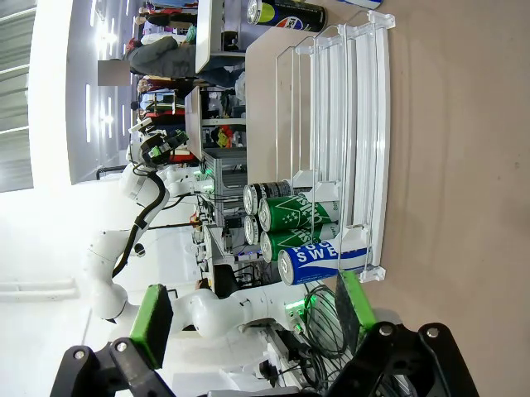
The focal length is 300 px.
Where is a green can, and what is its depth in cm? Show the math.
Pixel: (280, 212)
Edge pixels: (297, 195), (300, 227)
Apparent size = √((300 − 297)² + (227 − 195)²) = 32 px
Real size ≈ 5.0 cm
Depth = focal length × real size ÷ apparent size = 300 × 5.0 ÷ 32 = 46.9 cm
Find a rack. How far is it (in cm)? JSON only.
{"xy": [332, 76], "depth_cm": 47.5}
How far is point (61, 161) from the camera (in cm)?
343.8
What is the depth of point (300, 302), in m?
0.968
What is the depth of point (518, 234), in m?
0.213
